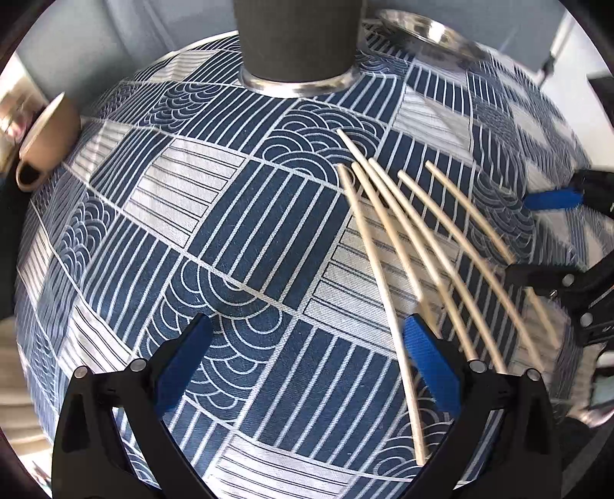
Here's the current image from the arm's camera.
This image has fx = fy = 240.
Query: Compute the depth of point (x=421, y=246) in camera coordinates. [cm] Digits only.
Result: 12.3
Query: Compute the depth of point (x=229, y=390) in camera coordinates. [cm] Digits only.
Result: 10.2
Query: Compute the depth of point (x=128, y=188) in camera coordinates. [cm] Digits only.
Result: 14.0
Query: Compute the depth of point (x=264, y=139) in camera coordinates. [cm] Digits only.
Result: 15.0
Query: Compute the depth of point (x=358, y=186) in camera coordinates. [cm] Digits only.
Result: 13.7
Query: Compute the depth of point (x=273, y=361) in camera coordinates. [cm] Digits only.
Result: 10.7
